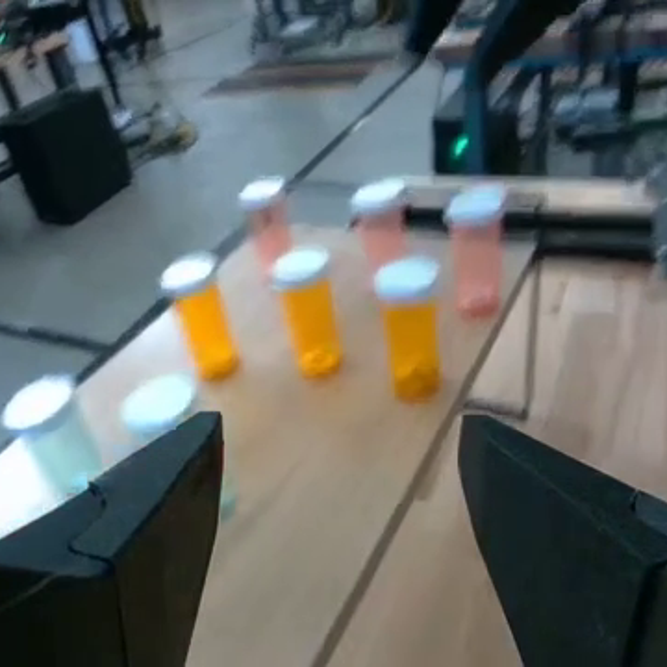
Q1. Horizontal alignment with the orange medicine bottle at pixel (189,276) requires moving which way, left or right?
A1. left

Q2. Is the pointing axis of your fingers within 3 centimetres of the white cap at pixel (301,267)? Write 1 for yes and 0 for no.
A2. 1

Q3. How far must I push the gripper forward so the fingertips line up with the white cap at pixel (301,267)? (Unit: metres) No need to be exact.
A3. 0.18

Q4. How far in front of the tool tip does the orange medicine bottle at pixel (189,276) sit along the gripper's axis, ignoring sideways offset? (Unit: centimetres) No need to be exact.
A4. 19

